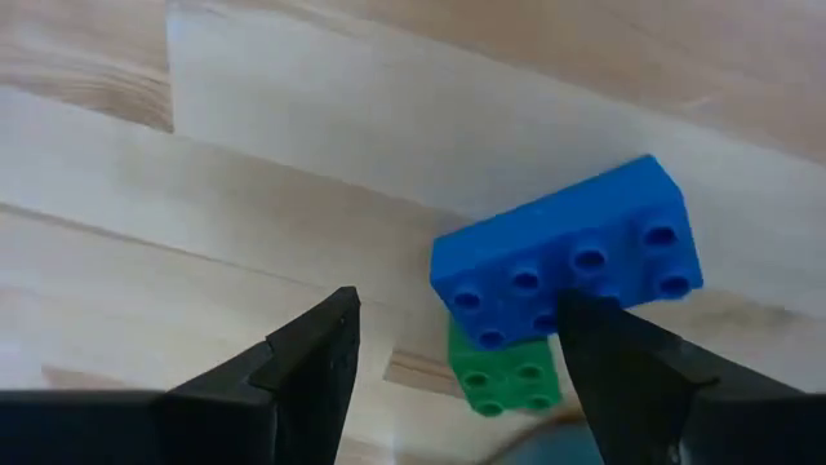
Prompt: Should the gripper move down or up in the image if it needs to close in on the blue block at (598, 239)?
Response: Up.

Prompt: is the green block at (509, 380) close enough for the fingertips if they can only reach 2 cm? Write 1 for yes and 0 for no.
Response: 0

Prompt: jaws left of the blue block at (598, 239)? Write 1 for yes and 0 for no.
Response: 1

